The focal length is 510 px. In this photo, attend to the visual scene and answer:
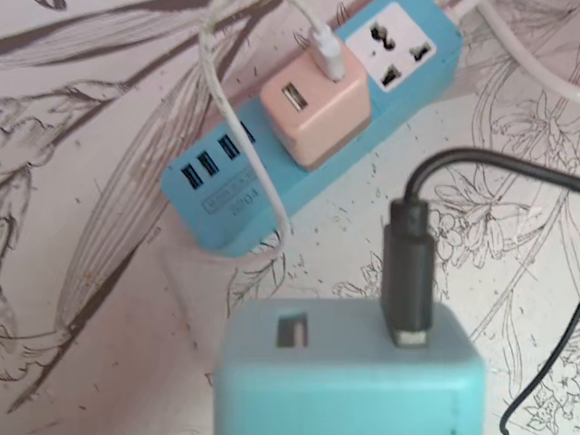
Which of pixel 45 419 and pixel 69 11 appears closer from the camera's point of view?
pixel 45 419

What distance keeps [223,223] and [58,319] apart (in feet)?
0.350

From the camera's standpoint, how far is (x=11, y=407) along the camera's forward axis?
27.7cm

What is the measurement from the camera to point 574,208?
9.69 inches

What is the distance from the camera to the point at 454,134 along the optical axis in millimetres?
265

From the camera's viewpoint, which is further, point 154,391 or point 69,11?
point 69,11

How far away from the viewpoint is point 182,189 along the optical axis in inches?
9.92

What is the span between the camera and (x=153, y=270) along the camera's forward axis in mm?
278

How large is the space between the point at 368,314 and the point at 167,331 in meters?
0.204

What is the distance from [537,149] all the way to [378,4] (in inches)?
4.25

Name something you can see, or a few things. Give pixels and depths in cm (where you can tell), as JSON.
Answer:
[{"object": "long light-blue plastic power strip", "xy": [356, 159]}, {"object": "small grey label", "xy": [228, 197], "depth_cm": 24.6}]

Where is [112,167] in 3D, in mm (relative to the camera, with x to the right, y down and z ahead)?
(-95, -26, 295)

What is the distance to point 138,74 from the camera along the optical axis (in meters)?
0.304

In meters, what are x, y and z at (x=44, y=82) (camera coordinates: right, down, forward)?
(-0.138, -0.073, 0.313)

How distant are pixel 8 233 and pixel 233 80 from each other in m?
0.144

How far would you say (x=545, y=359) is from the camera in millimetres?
235

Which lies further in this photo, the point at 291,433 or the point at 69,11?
the point at 69,11

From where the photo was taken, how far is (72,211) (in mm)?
293
